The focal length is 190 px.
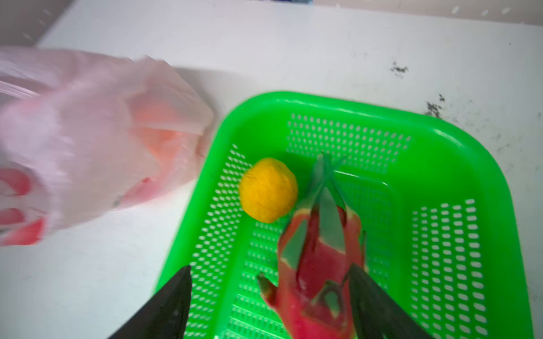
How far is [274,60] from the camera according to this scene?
0.36 m

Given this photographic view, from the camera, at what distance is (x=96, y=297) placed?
0.25m

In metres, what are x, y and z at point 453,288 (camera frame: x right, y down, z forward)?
(0.165, 0.103, 0.171)

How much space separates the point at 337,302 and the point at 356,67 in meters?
0.35

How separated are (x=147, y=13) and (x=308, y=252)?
593 mm

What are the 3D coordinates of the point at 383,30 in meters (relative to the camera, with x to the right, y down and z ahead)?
(0.219, -0.249, 0.369)

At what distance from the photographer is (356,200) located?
0.26 metres

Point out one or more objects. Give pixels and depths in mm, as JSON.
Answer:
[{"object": "yellow ball", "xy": [268, 190], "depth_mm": 205}, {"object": "green basket", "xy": [440, 176], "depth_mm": 196}]

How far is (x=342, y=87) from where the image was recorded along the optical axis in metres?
0.33

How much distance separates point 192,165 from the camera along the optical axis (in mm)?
272

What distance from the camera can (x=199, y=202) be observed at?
7.13 inches

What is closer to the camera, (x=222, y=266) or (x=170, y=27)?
(x=222, y=266)

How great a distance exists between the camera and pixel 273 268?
0.781 feet

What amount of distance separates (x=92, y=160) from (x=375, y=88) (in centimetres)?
38.5

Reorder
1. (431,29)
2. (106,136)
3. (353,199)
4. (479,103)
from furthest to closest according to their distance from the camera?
(431,29), (479,103), (353,199), (106,136)

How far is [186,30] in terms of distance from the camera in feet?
1.37

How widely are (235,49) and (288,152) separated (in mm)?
248

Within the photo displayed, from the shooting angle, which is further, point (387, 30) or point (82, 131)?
point (387, 30)
